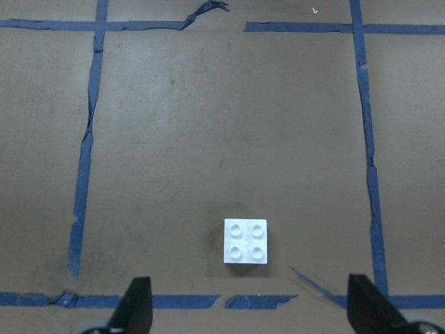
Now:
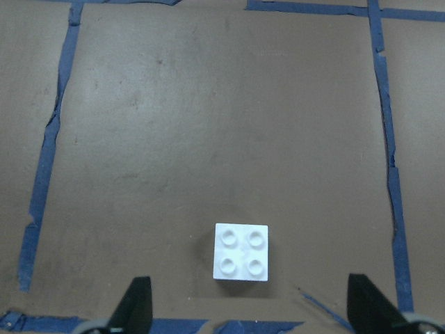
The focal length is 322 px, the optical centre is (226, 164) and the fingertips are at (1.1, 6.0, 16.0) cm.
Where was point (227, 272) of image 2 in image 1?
[235, 257]
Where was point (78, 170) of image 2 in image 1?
[111, 178]
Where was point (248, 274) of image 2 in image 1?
[251, 258]
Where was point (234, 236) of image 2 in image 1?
[239, 229]
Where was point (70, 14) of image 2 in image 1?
[94, 42]
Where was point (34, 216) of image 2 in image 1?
[78, 216]
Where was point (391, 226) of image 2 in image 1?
[370, 216]
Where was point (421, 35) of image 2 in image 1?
[399, 47]
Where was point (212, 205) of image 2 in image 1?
[221, 203]
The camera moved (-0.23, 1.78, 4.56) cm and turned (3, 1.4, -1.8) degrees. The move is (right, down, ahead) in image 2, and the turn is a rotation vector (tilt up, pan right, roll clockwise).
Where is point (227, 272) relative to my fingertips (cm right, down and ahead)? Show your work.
Match in image 1: (235, 257)
Lens distortion: small
With the camera's turn undone = (235, 257) rotated by (-3, -1.4, 1.8) degrees = (224, 276)
Shift in y = 276 - 272 = 4 px, too small to triangulate
Estimated depth ~ 18.3 cm
Right of the camera = (x - centre x) * depth / focal length = (227 - 226) * 18.3 / 322 = 0.1 cm
Down from the camera = (y - centre y) * depth / focal length = (272 - 164) * 18.3 / 322 = 6.1 cm
Offset = (right, down, depth) - fingertips = (0.1, 6.1, 18.3) - (1.1, 6.0, 16.0) = (-1.0, 0.1, 2.3) cm
Between the fingers? no
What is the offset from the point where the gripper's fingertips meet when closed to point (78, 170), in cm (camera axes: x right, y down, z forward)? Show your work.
Match in image 1: (111, 178)
Lens distortion: small
With the camera's turn undone = (111, 178) rotated by (-3, -1.4, 1.8) degrees = (101, 191)
Shift in x = 101 - 78 = 23 px
Pixels from centre = 101 - 226 = -125 px
Depth = (focal length * move right - pixels from centre * move ahead) / shift = (322 * (-0.23) - (-125) * 4.56) / 23 = (-74.06 - (-570)) / 23 = 495.94 / 23 = 21.6 cm
Right of the camera = (x - centre x) * depth / focal length = (78 - 226) * 21.6 / 322 = -9.9 cm
Down from the camera = (y - centre y) * depth / focal length = (170 - 164) * 21.6 / 322 = 0.4 cm
Offset = (right, down, depth) - fingertips = (-9.9, 0.4, 21.6) - (1.1, 6.0, 16.0) = (-11.0, -5.6, 5.6) cm
Between the fingers? no
